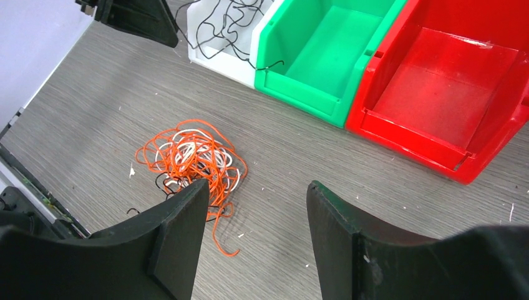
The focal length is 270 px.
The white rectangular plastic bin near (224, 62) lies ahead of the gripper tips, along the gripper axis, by 0.231 m.
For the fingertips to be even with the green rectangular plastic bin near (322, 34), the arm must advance 0.274 m.
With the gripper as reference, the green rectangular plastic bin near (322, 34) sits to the right.
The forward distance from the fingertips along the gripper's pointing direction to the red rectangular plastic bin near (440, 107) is 0.138 m.
